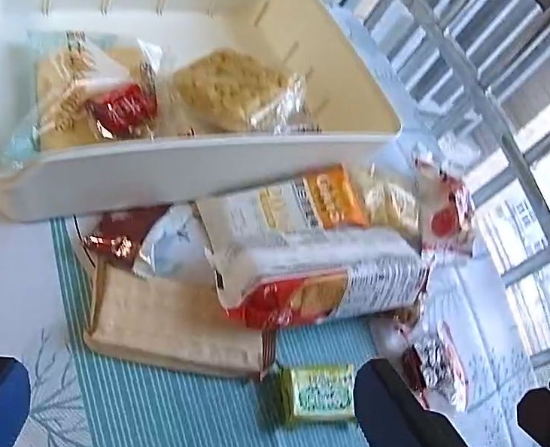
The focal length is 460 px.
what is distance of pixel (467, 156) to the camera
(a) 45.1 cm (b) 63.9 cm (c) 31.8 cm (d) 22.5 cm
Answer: b
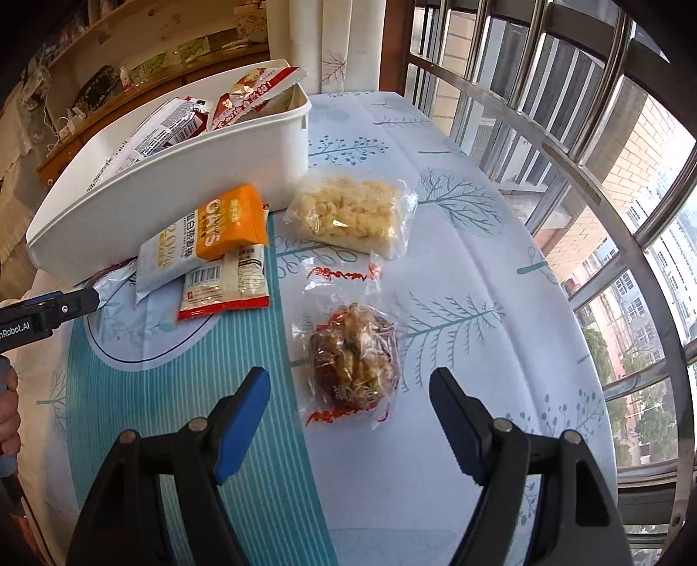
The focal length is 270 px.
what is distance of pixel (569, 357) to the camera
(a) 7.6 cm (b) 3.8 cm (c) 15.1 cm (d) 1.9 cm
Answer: c
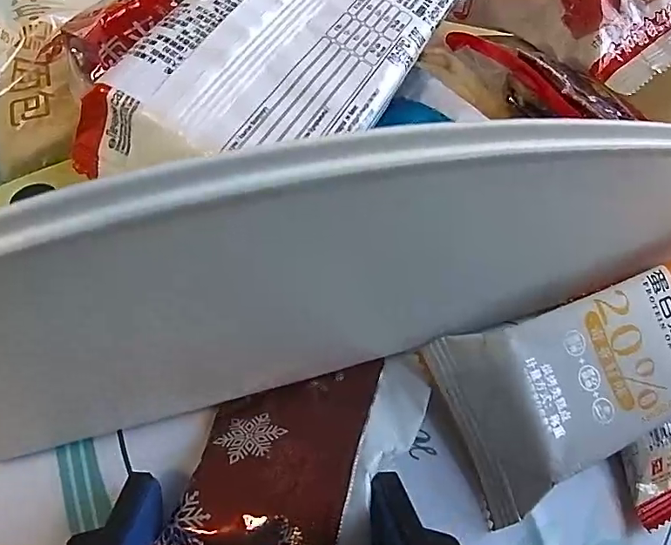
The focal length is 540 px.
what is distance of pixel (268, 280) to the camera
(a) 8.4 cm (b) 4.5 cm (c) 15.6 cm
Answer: a
